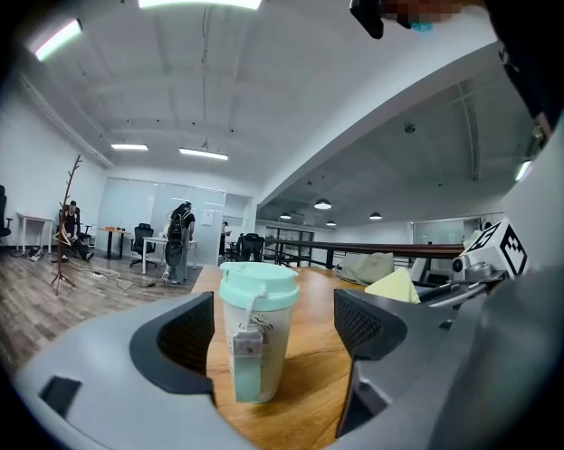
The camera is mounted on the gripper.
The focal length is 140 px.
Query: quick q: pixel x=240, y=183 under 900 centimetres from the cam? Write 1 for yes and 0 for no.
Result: 1
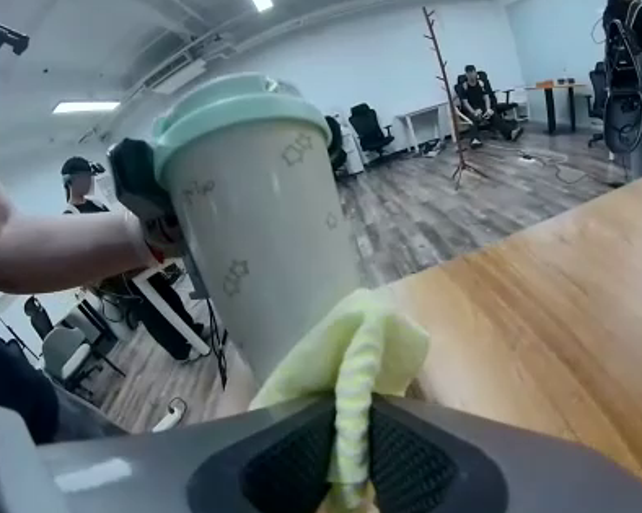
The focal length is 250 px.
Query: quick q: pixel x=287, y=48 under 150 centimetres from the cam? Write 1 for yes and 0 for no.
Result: 0
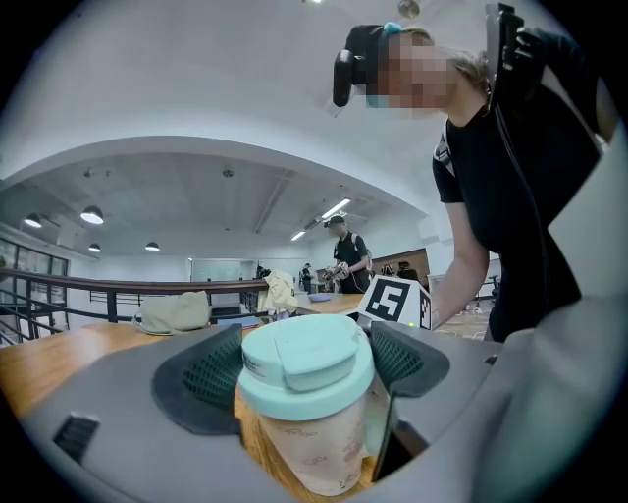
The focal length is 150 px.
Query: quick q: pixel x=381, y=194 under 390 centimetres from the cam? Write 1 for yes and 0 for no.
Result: 1
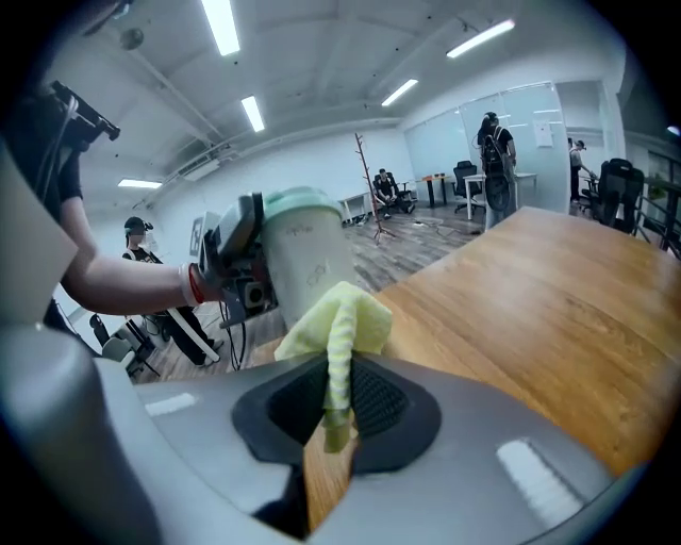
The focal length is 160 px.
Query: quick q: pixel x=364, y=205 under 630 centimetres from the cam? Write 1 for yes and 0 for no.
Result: 1
